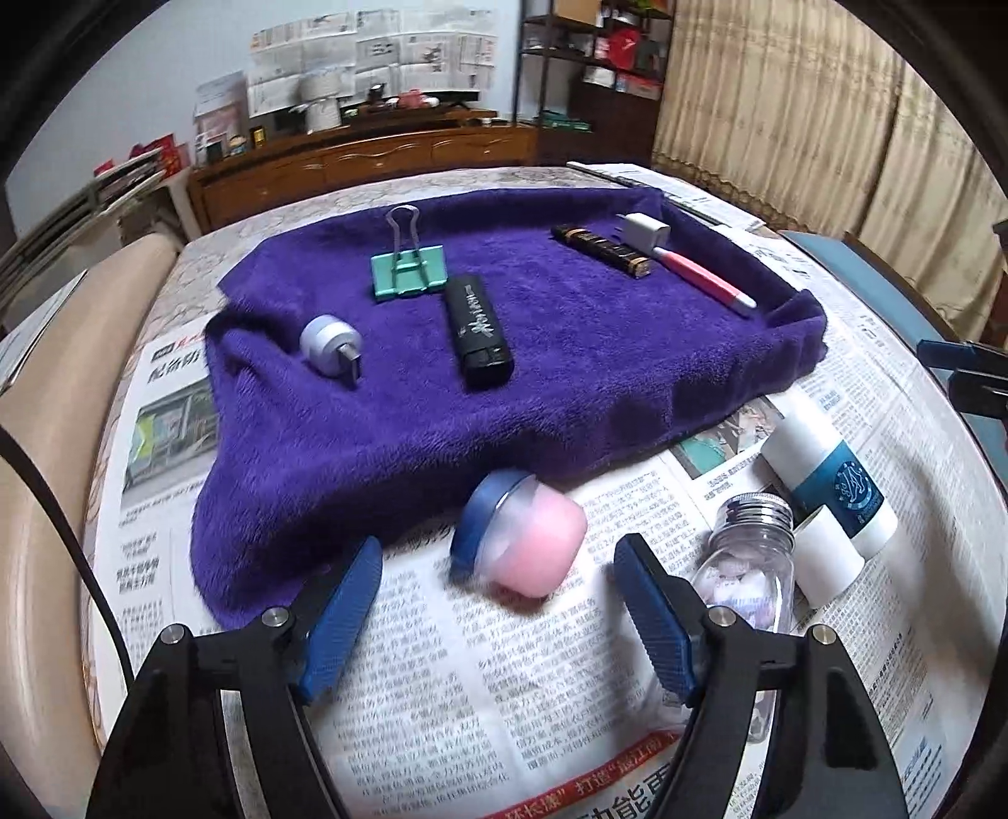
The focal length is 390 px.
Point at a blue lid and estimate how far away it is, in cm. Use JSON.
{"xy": [482, 516], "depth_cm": 10.8}
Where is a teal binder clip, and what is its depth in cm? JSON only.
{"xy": [409, 274], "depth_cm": 20.3}
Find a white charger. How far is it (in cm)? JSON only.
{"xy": [644, 232], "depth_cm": 25.1}
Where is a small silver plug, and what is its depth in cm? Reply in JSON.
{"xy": [331, 343], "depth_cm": 15.1}
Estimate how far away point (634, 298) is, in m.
0.218
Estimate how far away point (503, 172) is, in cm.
42.0
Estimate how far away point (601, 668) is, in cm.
10.2
